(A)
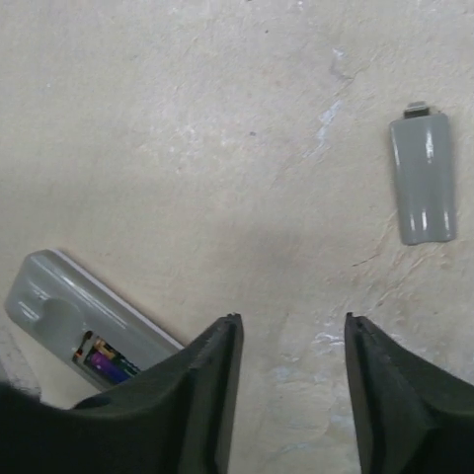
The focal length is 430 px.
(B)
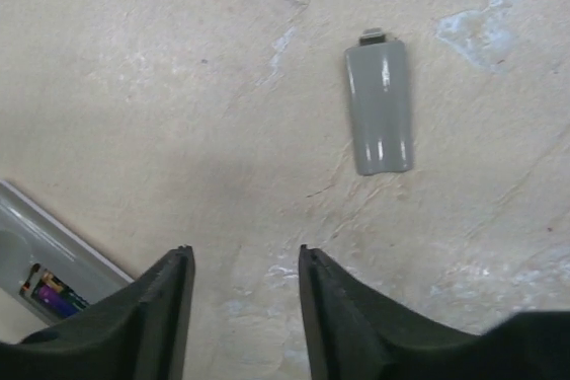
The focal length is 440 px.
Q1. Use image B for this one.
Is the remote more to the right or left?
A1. Left.

